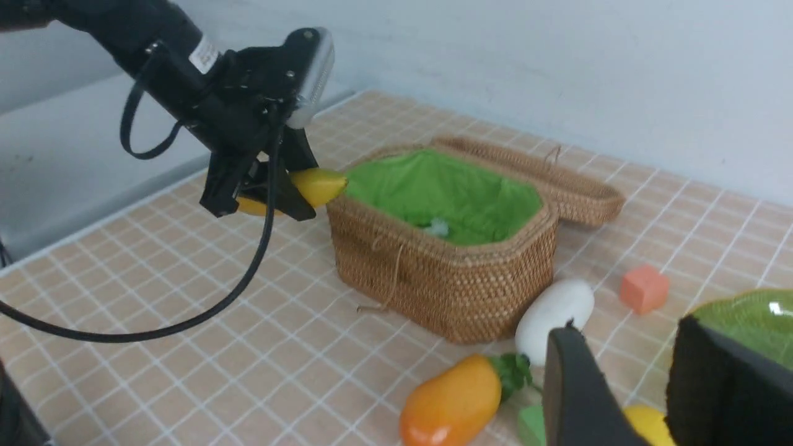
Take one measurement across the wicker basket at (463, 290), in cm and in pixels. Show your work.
Actual size ≈ 26.5 cm
Edge pixels: (338, 271), (552, 266)
Size in the image = √((552 − 338)² + (271 − 266)²) = 214 px
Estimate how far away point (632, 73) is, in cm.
82.1
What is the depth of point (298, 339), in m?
0.659
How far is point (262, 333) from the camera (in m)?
0.670
